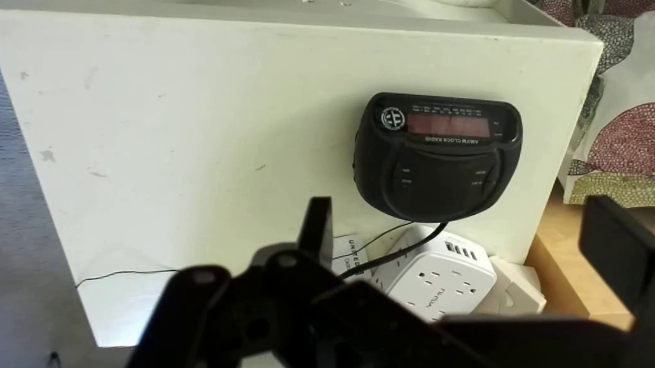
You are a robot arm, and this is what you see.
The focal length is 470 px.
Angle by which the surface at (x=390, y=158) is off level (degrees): 17
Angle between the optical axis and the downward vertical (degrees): 36
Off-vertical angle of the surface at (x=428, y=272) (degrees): 88
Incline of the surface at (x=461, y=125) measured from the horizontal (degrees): 50
